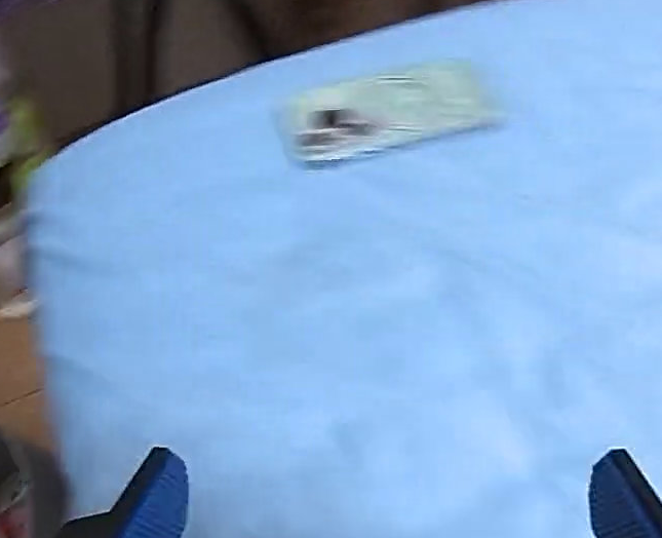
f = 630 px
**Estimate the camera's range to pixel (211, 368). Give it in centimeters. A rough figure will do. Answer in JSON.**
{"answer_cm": 38}

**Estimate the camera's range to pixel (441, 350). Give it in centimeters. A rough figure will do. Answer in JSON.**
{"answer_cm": 38}

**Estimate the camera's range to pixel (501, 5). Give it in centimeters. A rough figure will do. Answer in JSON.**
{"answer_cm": 56}

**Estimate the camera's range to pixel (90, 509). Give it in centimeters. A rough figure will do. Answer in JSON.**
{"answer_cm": 35}

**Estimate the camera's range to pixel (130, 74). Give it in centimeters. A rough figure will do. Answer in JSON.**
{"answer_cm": 101}

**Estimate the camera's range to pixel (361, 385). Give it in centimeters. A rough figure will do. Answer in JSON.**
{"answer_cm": 37}

